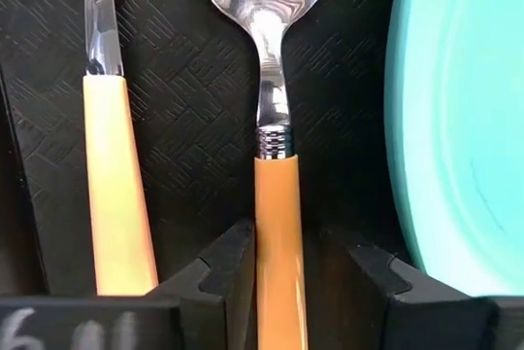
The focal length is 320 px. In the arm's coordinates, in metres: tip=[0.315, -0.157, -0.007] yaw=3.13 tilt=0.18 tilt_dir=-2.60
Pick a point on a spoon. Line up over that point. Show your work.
Spoon: pixel (278, 224)
Where the gripper would land: (289, 232)
Error right in the picture ~ -0.007 m
Error up in the picture ~ 0.010 m
Picture right, in the arm's axes = (cos(yaw), sin(yaw)) = (cos(3.13), sin(3.13)) = (-1.000, 0.012)
Picture up, in the arm's axes = (-sin(yaw), cos(yaw)) = (-0.012, -1.000)
Move = error right * picture right + error up * picture up = -0.007 * (-1.000, 0.012) + 0.010 * (-0.012, -1.000) = (0.007, -0.010) m
New position = tip + move = (0.315, -0.157) + (0.007, -0.010) = (0.322, -0.167) m
Distance to move = sqrt(0.007**2 + (-0.010)**2) = 0.012 m
Lined up to begin with (within 0.02 m)? 0.012 < 0.02, so yes
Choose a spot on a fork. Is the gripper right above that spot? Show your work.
Fork: pixel (114, 194)
Where the gripper would land: (289, 232)
Error right in the picture ~ -0.053 m
Error up in the picture ~ 0.019 m
Picture right, in the arm's axes = (cos(yaw), sin(yaw)) = (cos(3.13), sin(3.13)) = (-1.000, 0.012)
Picture up, in the arm's axes = (-sin(yaw), cos(yaw)) = (-0.012, -1.000)
Move = error right * picture right + error up * picture up = -0.053 * (-1.000, 0.012) + 0.019 * (-0.012, -1.000) = (0.053, -0.020) m
New position = tip + move = (0.315, -0.157) + (0.053, -0.020) = (0.368, -0.177) m
Distance to move = sqrt(0.053**2 + (-0.020)**2) = 0.057 m
Lined up (within 0.02 m)? 0.057 >= 0.02, so no
